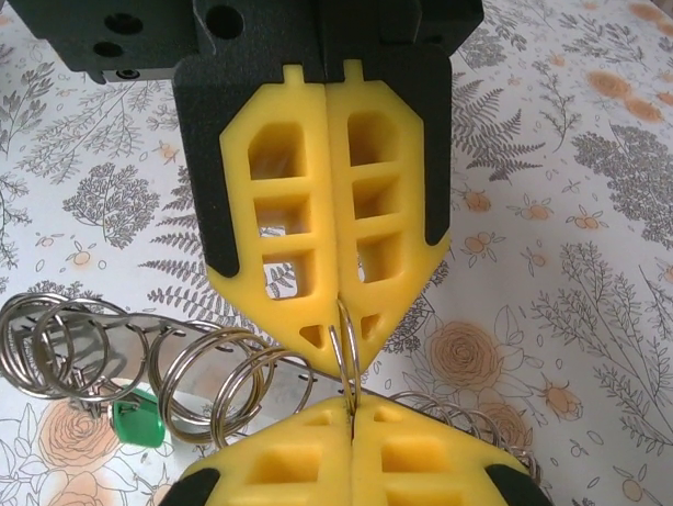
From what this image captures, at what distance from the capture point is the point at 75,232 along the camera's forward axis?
26.6 cm

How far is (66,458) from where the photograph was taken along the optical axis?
0.196 meters

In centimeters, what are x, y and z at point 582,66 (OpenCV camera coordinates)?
(24.2, -18.4, 41.3)

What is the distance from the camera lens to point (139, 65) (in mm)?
99

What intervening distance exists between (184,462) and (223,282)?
0.155 m

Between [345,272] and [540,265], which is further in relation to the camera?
[540,265]

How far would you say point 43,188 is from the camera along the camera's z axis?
0.933 ft

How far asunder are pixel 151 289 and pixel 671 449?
0.291m

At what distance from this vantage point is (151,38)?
0.089m

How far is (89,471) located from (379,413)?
0.178m

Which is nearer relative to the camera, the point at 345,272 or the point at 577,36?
the point at 345,272

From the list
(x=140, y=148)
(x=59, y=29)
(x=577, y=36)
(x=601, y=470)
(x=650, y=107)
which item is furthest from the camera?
(x=577, y=36)

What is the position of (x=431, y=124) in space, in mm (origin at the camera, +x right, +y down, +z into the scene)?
(19, -26, 87)

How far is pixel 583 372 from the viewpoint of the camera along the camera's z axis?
0.234m

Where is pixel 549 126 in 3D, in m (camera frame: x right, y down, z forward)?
(0.180, -0.106, 0.356)

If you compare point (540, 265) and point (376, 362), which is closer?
point (376, 362)

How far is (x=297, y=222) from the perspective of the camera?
9.3cm

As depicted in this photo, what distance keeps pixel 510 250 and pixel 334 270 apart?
0.223 meters

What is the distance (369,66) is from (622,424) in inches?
9.26

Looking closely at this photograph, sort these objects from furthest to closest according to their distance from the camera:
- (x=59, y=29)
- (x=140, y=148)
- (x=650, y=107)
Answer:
(x=650, y=107) → (x=140, y=148) → (x=59, y=29)

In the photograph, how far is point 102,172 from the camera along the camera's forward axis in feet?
0.969

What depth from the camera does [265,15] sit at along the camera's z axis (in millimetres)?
76

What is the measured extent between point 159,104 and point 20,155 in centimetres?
10.2
